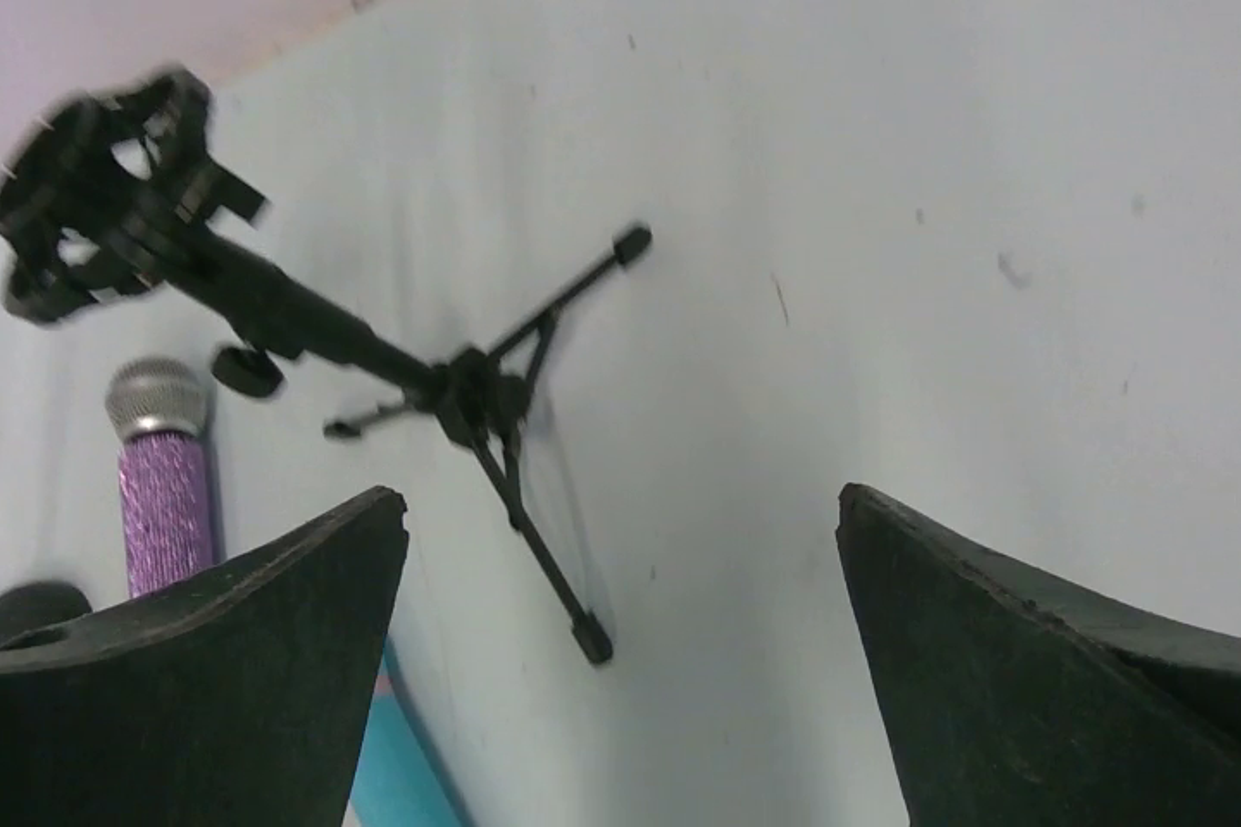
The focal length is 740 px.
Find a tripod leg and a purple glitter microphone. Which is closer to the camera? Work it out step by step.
Tripod leg: at (588, 633), depth ~ 30.5 cm
Purple glitter microphone: at (157, 400), depth ~ 41.3 cm
Depths: 30.5 < 41.3
Closer: tripod leg
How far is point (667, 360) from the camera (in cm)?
34.2
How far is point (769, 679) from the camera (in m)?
0.285
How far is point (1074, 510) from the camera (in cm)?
26.3
